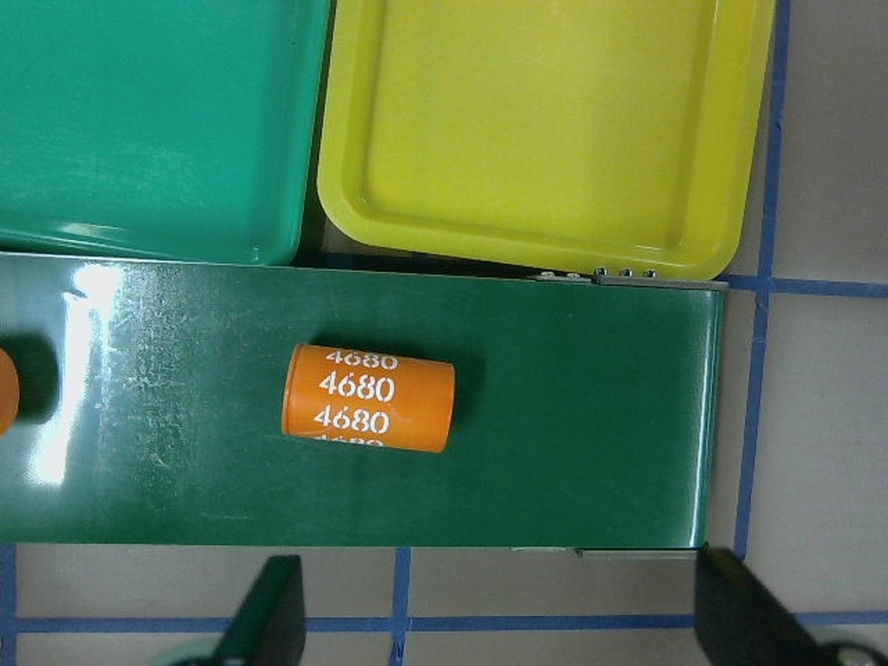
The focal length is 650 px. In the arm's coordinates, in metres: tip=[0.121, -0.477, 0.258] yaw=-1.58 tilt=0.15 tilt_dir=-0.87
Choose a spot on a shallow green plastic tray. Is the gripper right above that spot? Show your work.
Shallow green plastic tray: pixel (158, 118)
Going straight down, the gripper lands at: (434, 445)
Offset right in the picture ~ -0.154 m
Offset up in the picture ~ 0.189 m
Picture right, in the arm's axes = (cos(yaw), sin(yaw)) = (cos(-1.58), sin(-1.58)) = (-0.009, -1.000)
Picture up, in the arm's axes = (-sin(yaw), cos(yaw)) = (1.000, -0.009)
Move = offset right * picture right + offset up * picture up = -0.154 * (-0.009, -1.000) + 0.189 * (1.000, -0.009) = (0.190, 0.152) m
Target = tip + move = (0.121, -0.477) + (0.190, 0.152) = (0.311, -0.325) m
Length of the move = sqrt(0.190**2 + 0.152**2) = 0.243 m
Lined up (within 0.02 m)? 0.243 >= 0.02, so no
